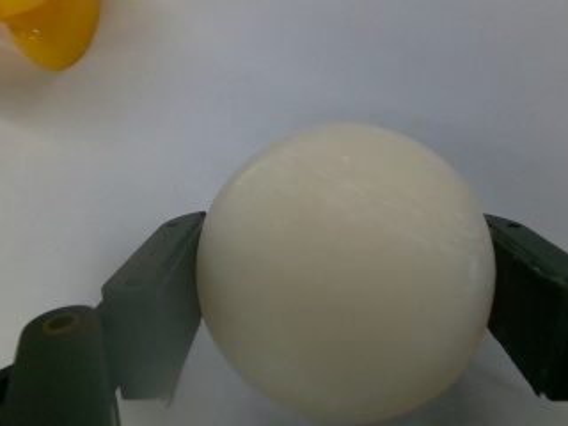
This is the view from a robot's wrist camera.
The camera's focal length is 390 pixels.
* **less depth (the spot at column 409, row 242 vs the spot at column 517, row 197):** The spot at column 409, row 242
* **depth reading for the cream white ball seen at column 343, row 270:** 7.4 centimetres
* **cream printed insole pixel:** Cream printed insole not found
